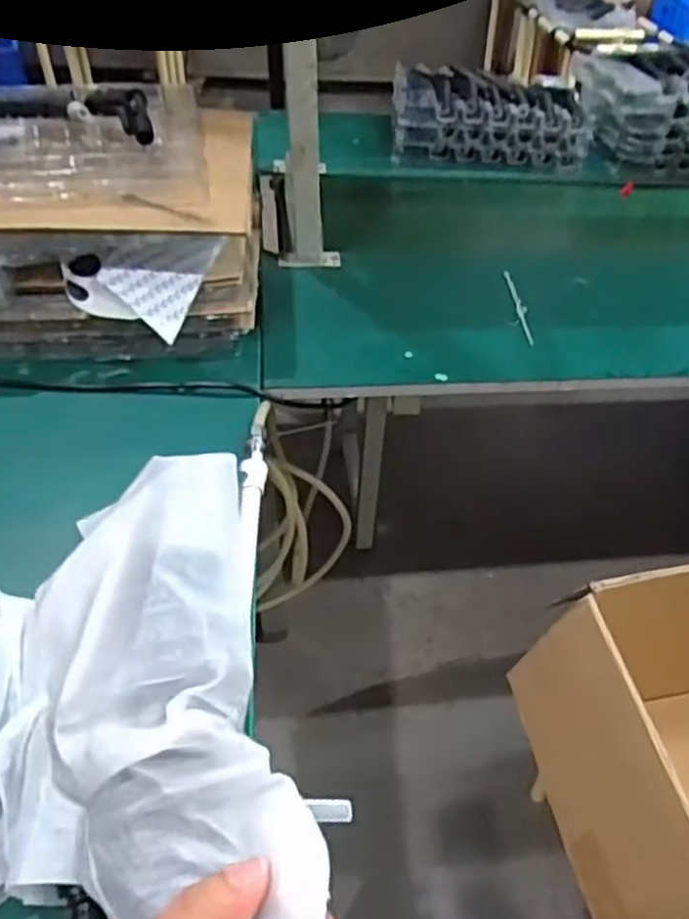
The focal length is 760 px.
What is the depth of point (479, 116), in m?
1.536
